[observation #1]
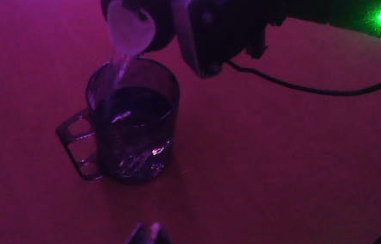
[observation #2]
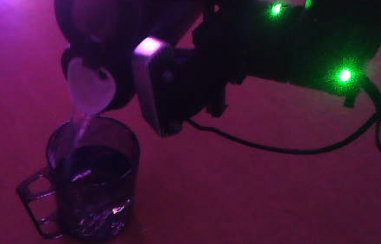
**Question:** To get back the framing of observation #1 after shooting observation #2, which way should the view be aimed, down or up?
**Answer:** Down.

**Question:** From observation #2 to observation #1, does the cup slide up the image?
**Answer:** Yes.

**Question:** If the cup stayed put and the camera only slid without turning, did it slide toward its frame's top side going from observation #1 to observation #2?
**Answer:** Yes.

